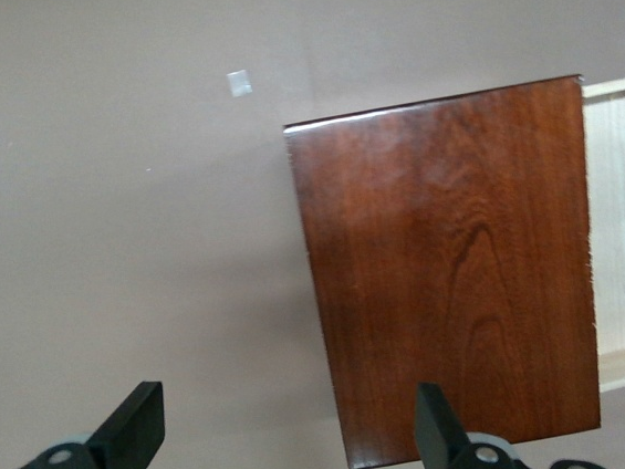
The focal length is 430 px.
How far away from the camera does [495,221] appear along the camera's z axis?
14.90 inches

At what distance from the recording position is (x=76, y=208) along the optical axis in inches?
23.10

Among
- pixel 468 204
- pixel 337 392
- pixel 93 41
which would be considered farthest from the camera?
pixel 93 41

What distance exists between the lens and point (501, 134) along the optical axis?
36.4 cm

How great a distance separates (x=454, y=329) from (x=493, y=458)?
0.312m

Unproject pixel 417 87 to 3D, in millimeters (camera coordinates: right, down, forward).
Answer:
(138, -192, 557)

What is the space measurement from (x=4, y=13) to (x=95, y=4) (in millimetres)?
114

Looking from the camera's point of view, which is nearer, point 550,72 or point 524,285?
point 524,285

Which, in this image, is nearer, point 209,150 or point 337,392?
point 337,392

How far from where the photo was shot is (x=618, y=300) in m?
0.497

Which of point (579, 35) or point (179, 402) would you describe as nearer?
point (579, 35)

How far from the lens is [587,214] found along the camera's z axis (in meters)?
0.378

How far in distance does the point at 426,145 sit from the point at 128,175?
0.406m

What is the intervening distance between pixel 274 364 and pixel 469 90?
46.8cm

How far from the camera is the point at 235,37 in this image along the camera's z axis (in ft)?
1.787

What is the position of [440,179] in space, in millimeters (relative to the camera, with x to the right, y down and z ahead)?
(111, -48, 371)

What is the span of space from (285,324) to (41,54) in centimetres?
48.1

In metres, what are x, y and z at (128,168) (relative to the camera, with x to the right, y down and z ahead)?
(-0.247, -0.089, 0.577)

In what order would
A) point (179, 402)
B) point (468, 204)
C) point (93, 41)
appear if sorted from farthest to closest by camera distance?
1. point (179, 402)
2. point (93, 41)
3. point (468, 204)

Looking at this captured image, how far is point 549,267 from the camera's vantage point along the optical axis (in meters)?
0.387

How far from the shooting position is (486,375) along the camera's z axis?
1.337ft

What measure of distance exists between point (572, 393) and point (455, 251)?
0.190m

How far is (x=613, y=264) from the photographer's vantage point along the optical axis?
1.603ft
